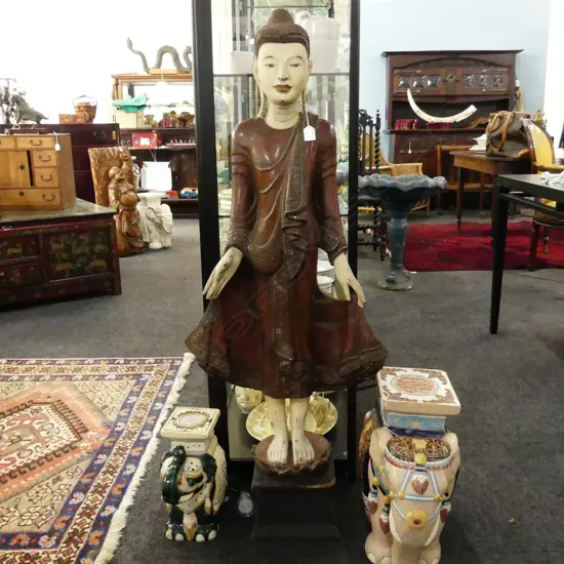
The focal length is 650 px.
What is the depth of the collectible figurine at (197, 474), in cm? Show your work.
Opposite edges: (192, 407), (192, 541)
True span ≈ 33.7 cm
Span in pixels = 541 - 407 = 134 px
Distance from the camera = focal length × true span / span in pixels = 650 × 33.7 / 134 = 163.5 cm
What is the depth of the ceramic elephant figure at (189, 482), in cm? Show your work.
Opposite edges: (193, 407), (193, 541)
True span ≈ 34.0 cm
Span in pixels = 541 - 407 = 134 px
Distance from the camera = focal length × true span / span in pixels = 650 × 34.0 / 134 = 164.9 cm
